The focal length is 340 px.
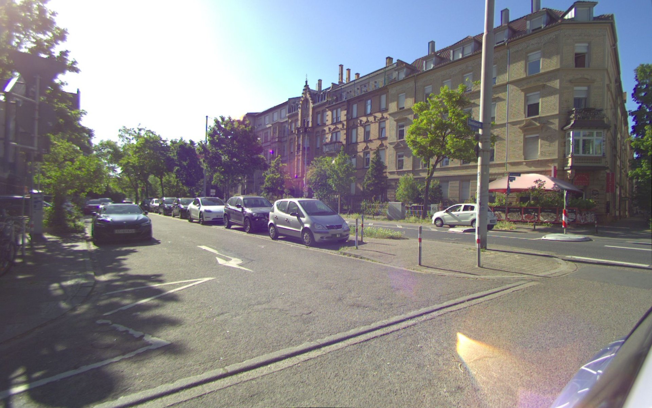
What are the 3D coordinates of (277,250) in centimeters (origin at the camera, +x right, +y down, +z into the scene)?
(-134, 148, 1025)

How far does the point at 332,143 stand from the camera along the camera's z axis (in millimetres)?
49822

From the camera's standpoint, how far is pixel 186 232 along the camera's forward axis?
613 inches

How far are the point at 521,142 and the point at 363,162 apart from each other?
20385mm

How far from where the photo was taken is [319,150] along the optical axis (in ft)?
180

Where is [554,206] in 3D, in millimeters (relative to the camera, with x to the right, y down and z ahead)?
(15561, 438, 22493)

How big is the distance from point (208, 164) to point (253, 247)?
61.3ft

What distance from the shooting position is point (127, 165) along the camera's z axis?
45793 millimetres

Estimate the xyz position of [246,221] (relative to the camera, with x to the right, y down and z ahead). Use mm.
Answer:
(-3476, 965, 15518)

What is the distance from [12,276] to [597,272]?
1163 cm

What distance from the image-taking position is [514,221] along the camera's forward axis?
21.4 meters

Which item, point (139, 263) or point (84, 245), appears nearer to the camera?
point (139, 263)

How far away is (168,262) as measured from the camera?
27.1 feet

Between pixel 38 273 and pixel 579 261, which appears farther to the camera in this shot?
pixel 579 261

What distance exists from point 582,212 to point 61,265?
26860mm

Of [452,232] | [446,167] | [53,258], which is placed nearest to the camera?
[53,258]

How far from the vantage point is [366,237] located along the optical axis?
12.0 m

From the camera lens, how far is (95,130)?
15277 millimetres

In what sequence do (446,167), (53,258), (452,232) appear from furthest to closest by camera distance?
(446,167) → (452,232) → (53,258)

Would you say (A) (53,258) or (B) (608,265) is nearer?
(B) (608,265)

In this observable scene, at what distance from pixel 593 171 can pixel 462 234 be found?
20.6 m

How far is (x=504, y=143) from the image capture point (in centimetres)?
3117

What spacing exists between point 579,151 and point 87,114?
3346cm
